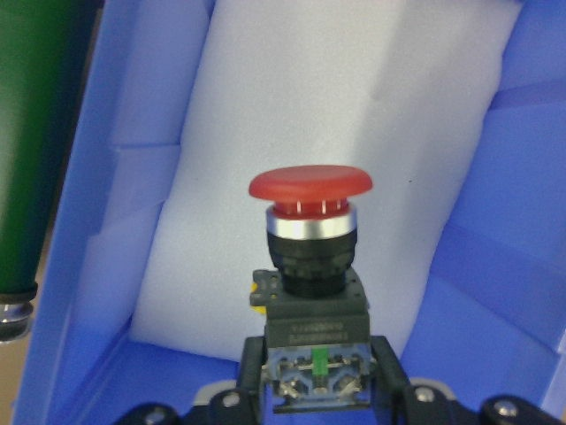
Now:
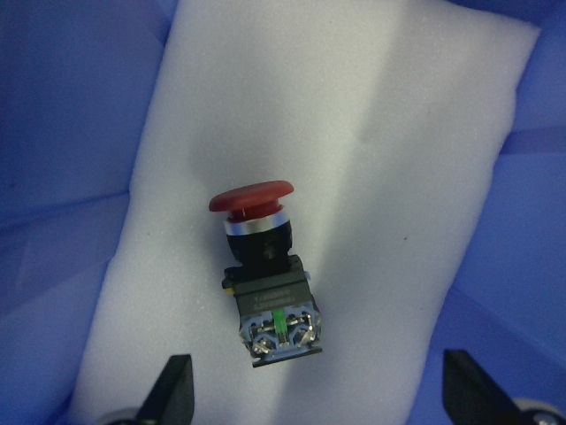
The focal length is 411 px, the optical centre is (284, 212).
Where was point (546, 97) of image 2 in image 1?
[526, 61]
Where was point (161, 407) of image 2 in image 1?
on the gripper
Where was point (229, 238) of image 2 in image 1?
moved
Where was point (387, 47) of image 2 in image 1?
[396, 19]
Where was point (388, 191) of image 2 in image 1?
[396, 142]
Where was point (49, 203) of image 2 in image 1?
[144, 140]
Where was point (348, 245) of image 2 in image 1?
hidden
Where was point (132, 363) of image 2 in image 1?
[184, 288]
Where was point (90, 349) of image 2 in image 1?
[149, 277]
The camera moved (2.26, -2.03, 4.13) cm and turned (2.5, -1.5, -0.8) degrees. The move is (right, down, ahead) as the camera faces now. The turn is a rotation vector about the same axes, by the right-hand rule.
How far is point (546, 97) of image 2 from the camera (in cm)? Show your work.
In image 1: (526, 61)
Lens distortion: small
Corrected for the turn = (526, 61) rotated by (-2.5, 1.5, 0.8) degrees = (539, 82)
Shift in y = 82 − 97 = -15 px
Pixels from centre = 82 − 212 = -130 px
Depth = (focal length × move down − pixels from centre × move ahead) / shift = (411 × (-2.03) − (-130) × 4.13) / (-15) = (-834.33 − (-536.9)) / (-15) = -297.43 / (-15) = 19.8 cm
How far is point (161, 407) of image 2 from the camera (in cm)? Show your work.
In image 1: it moves with the camera, so can't triangulate
Estimated depth ≈ 11.2 cm
